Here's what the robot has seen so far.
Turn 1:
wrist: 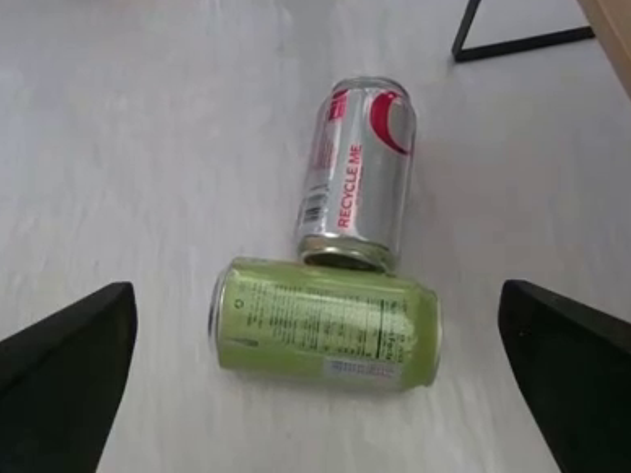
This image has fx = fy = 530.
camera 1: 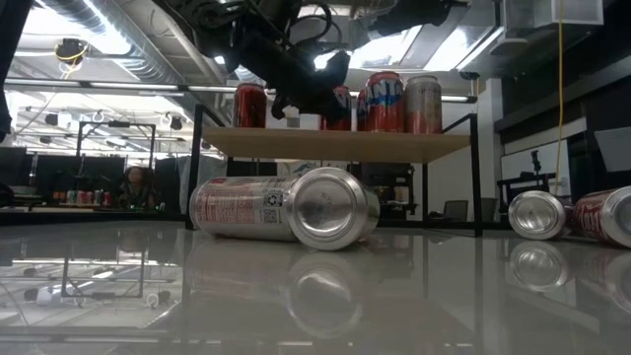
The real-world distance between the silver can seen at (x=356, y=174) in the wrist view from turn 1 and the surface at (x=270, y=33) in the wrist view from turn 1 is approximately 0.191 m.
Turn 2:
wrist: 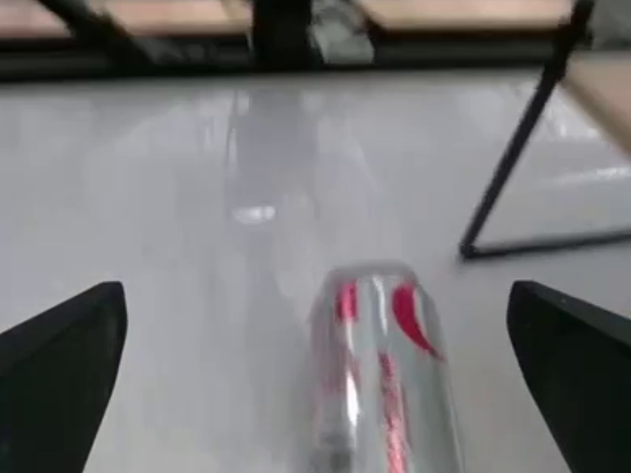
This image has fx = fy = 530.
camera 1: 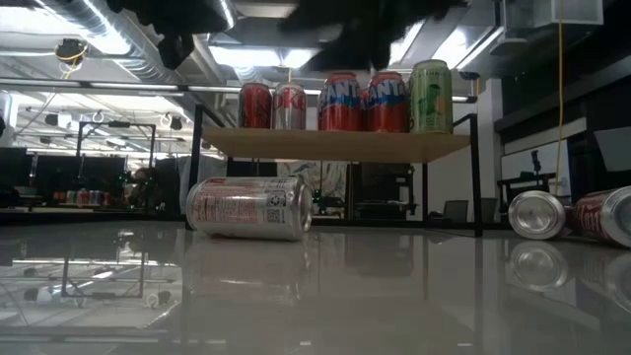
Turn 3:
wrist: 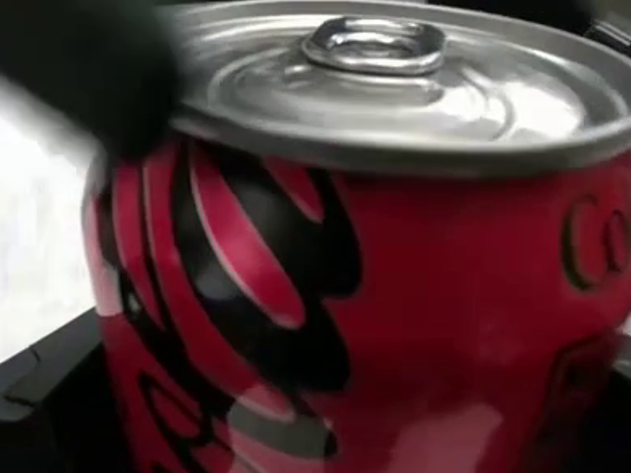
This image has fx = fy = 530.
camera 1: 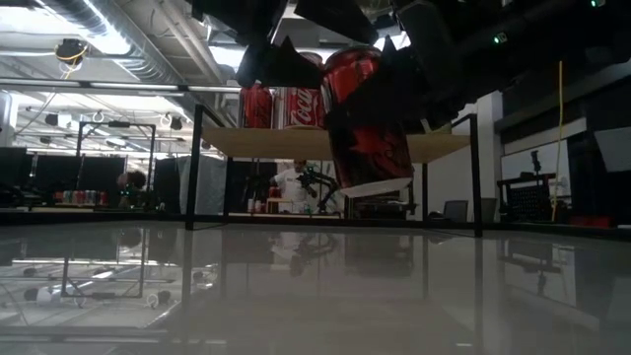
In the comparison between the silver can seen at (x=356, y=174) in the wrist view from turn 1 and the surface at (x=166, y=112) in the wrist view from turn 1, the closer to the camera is the silver can seen at (x=356, y=174) in the wrist view from turn 1.
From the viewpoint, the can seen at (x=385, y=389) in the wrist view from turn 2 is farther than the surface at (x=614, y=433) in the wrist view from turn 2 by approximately 0.142 m.
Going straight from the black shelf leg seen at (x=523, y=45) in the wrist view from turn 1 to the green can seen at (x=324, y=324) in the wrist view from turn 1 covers 0.286 m.
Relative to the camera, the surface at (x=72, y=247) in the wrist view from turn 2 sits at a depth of 0.340 m.
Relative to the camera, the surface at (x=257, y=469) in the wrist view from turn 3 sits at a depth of 0.060 m.
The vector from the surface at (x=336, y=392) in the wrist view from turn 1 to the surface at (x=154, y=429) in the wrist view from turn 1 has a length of 0.114 m.
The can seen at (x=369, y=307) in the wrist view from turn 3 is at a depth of 0.052 m.
